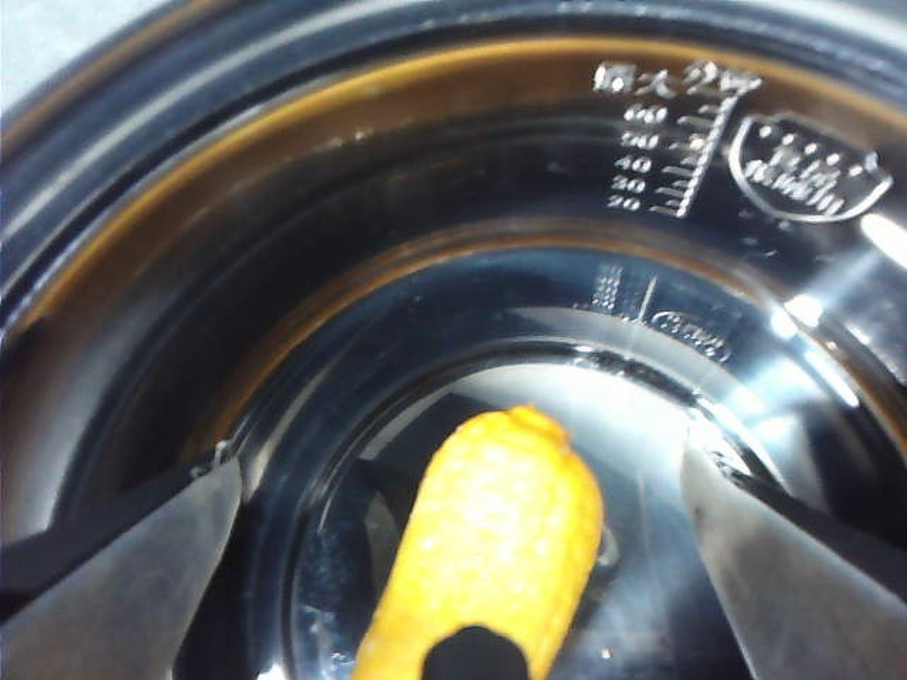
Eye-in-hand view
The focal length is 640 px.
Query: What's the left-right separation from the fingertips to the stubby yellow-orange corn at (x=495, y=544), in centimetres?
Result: right by 0.5 cm
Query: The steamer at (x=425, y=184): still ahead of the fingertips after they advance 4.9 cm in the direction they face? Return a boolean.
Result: false
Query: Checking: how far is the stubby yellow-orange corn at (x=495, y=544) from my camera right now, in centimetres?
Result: 10.9 cm
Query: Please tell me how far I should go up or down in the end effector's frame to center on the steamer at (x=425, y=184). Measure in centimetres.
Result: up by 5.3 cm
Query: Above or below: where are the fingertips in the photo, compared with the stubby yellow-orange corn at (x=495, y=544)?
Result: above
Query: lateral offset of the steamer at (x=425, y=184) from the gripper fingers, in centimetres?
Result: left by 0.9 cm
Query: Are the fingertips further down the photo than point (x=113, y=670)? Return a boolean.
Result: false
